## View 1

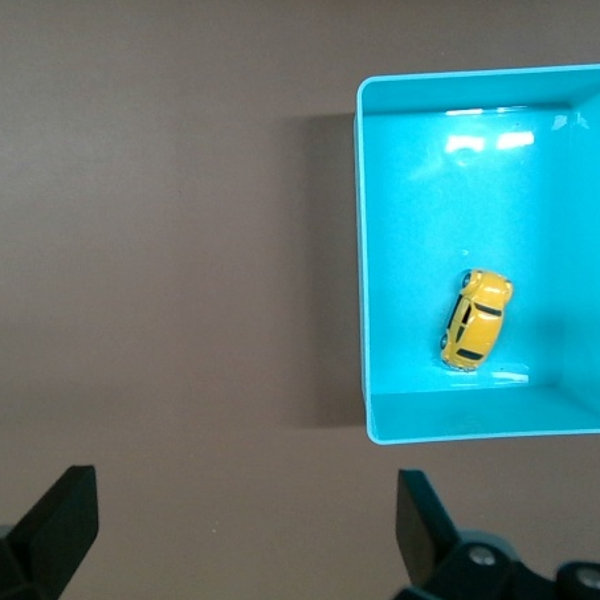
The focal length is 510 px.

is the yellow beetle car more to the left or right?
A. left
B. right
B
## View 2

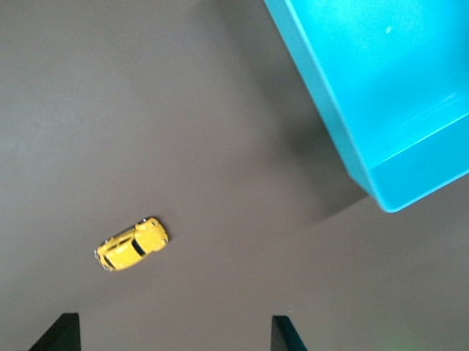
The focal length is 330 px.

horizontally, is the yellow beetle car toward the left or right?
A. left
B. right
A
